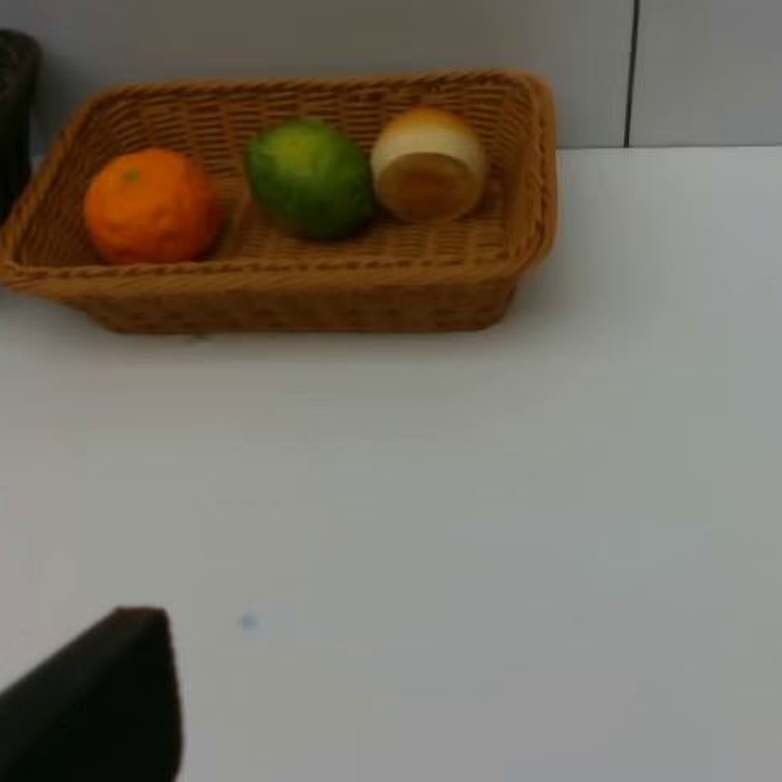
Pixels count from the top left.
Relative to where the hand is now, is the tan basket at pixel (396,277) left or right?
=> Left, as far as I can tell.
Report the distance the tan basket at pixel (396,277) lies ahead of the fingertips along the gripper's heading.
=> 0.38 metres ahead.
